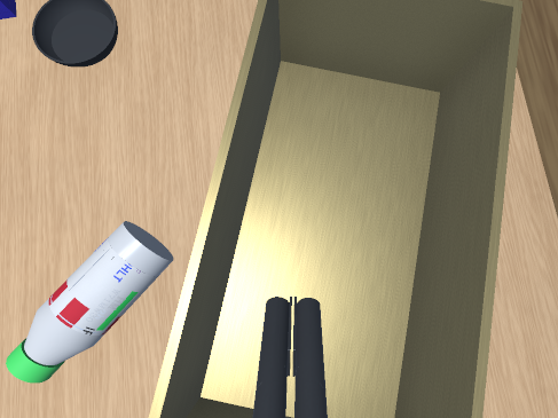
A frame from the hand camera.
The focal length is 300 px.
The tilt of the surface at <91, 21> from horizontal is 0°.
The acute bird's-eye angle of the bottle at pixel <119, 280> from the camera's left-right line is 49°.
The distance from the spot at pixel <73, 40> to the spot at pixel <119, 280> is 22.7 cm.
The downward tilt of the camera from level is 78°.
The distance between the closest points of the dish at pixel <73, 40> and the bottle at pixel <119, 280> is 14.8 cm.
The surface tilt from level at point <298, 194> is 0°.
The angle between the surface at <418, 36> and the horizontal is 90°.
